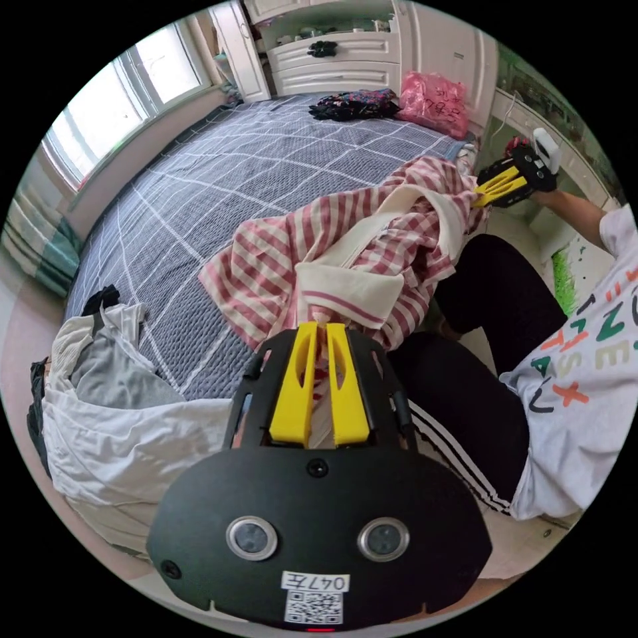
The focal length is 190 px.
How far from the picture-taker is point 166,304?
0.295 metres

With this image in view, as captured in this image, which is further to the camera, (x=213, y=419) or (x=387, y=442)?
(x=213, y=419)

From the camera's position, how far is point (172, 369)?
249 millimetres

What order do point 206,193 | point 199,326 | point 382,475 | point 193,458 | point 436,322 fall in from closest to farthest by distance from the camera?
1. point 382,475
2. point 193,458
3. point 199,326
4. point 206,193
5. point 436,322

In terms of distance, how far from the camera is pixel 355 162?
37.1cm

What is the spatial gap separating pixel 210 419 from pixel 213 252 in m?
0.296

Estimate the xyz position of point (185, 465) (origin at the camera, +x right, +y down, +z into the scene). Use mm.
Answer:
(-183, 191, 167)

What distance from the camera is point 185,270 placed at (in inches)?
12.38

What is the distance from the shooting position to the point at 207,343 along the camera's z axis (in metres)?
0.253

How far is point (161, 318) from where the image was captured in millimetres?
286

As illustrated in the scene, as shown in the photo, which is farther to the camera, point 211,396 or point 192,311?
point 192,311

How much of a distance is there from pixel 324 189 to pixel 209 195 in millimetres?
346

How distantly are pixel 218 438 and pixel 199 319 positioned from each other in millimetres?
184

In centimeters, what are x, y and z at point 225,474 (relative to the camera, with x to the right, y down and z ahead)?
(-2.9, 4.6, 4.2)

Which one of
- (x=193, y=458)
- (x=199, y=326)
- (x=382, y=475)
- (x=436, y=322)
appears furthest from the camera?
(x=436, y=322)

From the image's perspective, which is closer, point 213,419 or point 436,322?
point 213,419

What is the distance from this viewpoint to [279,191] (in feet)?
1.211

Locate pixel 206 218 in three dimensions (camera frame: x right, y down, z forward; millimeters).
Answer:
(-283, -261, 367)

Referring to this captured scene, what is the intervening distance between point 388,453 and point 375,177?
493 millimetres

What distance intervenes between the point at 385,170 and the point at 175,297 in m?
0.548

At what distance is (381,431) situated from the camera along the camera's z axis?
61 mm

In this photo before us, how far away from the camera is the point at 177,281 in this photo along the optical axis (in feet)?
1.012

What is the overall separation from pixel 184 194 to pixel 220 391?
2.175 feet
